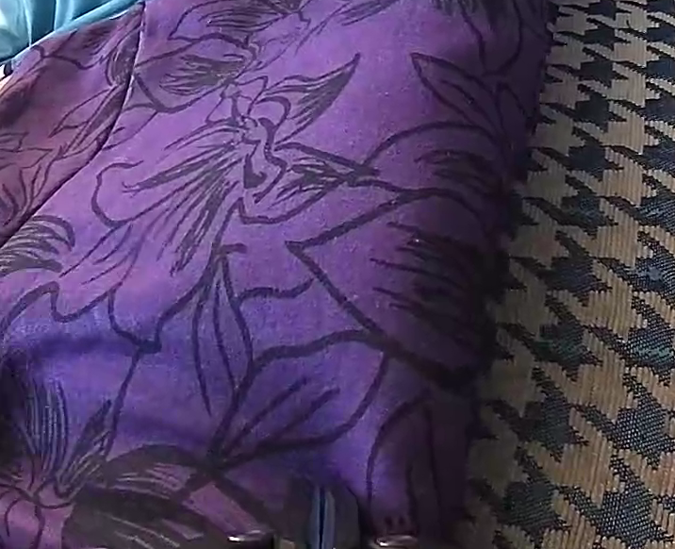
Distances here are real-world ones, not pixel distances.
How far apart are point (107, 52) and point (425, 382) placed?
22.9cm

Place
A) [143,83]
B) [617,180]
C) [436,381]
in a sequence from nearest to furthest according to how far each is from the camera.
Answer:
[436,381]
[617,180]
[143,83]

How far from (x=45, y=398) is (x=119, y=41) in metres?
0.17

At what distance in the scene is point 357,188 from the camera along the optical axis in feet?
0.55

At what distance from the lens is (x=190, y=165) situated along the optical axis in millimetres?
213

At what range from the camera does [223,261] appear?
0.586 feet

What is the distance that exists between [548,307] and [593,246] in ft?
0.08

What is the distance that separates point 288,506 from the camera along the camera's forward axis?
0.515 feet

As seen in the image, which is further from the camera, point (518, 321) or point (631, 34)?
point (631, 34)

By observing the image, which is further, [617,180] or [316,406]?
[617,180]

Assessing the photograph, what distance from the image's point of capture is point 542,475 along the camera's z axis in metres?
0.16

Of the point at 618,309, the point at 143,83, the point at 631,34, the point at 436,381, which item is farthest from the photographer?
the point at 143,83

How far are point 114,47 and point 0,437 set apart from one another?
0.18 meters

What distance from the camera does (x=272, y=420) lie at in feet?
0.53

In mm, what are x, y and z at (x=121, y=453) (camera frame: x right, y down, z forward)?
(-59, 48, 182)

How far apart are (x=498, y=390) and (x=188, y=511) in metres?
0.09

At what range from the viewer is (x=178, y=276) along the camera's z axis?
0.606 feet

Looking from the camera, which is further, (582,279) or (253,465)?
(582,279)

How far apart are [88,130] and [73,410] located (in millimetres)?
127

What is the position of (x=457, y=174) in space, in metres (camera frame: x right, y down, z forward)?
(0.030, -0.025, 0.173)

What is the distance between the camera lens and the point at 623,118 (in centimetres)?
21.4

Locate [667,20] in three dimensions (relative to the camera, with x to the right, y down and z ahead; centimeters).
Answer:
(12.5, -9.9, 23.6)

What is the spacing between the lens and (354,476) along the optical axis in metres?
0.15
